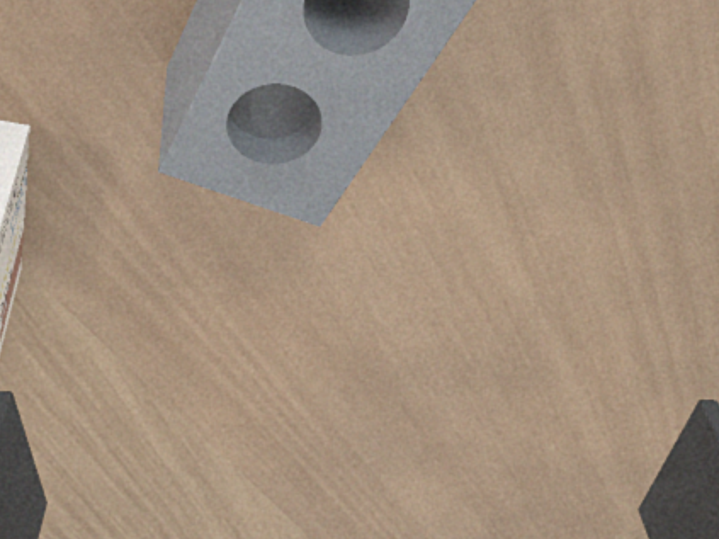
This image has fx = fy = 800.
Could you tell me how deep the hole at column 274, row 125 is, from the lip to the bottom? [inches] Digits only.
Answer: 0.4
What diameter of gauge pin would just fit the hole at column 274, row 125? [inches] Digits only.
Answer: 0.8
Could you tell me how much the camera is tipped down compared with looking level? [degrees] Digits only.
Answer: 44
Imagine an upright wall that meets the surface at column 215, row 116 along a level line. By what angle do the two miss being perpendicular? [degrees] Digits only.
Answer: 0
